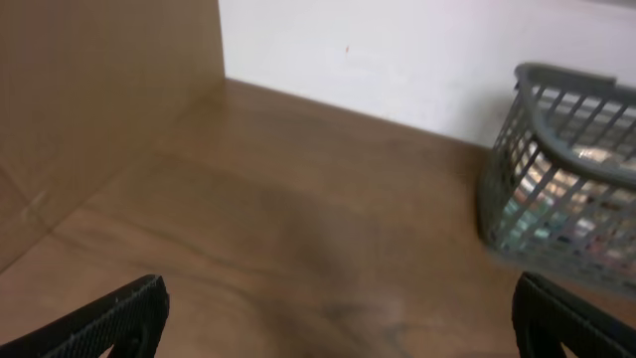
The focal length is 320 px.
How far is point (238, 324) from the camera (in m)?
0.478
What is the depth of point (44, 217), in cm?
53.2
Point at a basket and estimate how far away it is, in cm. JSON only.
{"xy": [557, 189], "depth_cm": 47.0}
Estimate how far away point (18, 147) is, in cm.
46.0
